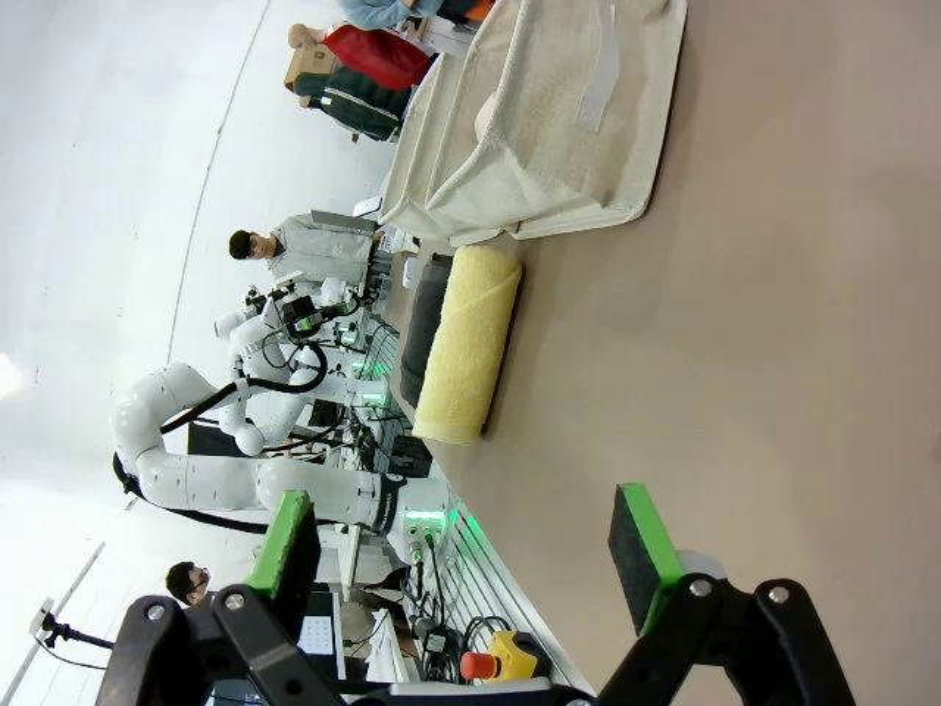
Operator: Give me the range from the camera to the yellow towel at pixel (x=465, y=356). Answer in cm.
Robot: 56 cm or so.
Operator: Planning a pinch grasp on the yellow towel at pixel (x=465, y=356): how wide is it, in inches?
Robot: It's about 3 in across.
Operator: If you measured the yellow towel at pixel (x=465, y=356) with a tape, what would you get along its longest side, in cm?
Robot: I'd put the yellow towel at pixel (x=465, y=356) at 21 cm.
